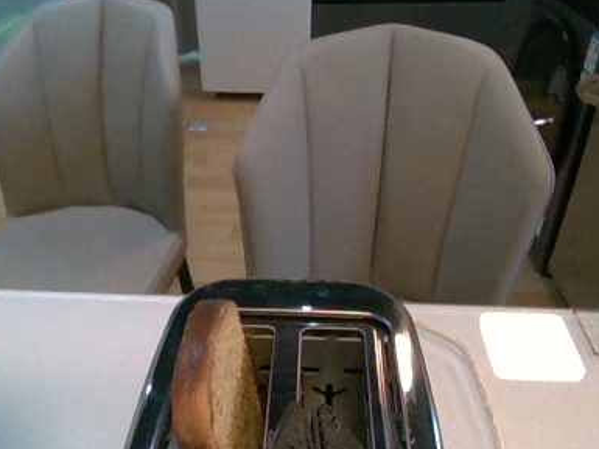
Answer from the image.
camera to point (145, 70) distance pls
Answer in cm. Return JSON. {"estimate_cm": 128.7}
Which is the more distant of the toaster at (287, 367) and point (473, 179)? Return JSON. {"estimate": "point (473, 179)"}
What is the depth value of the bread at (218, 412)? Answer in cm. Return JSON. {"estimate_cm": 28.2}
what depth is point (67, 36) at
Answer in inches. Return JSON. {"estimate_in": 51.9}
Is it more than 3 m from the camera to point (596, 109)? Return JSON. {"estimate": false}
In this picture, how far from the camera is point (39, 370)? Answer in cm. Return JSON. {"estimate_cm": 60.1}
